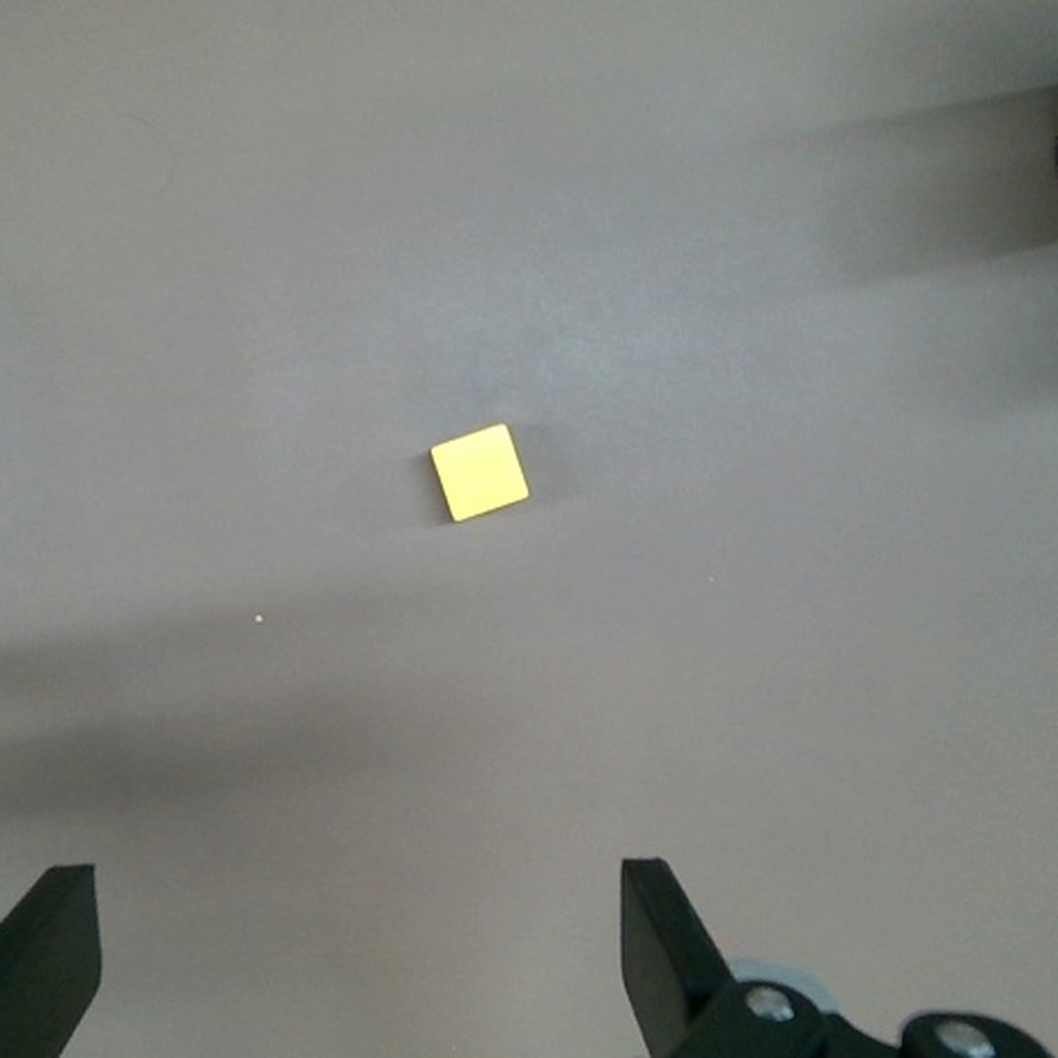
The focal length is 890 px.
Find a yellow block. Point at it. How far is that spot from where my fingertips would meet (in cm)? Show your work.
Where the fingertips would meet: pixel (360, 877), depth ≈ 16.4 cm
Yellow block: pixel (483, 476), depth ≈ 55.6 cm
Forward = object depth - fingertip depth = 55.6 - 16.4 = 39.2 cm
Right of the fingertips ≈ 5.1 cm
Down from the fingertips ≈ -10.9 cm
Total distance = sqrt(forward^2 + right^2 + down^2) = sqrt(39.2^2 + 5.1^2 + (-10.9)^2) = 41.0 cm
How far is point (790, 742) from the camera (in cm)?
61.5
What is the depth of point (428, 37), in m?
0.567
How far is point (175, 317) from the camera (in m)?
0.593
